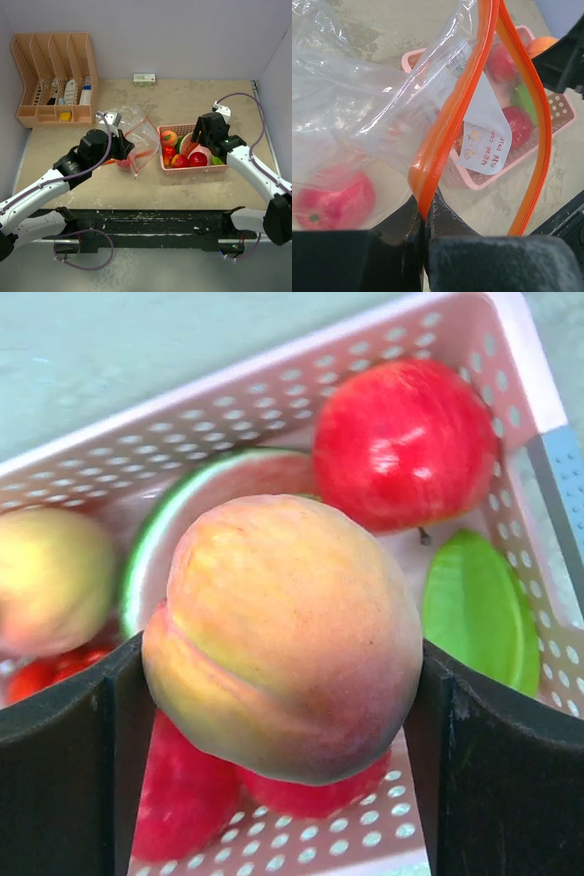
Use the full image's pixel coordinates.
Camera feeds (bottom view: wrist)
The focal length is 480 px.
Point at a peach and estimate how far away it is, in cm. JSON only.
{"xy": [281, 633], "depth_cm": 9.8}
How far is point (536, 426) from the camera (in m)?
0.172
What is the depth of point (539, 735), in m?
0.070
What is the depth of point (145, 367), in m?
0.275
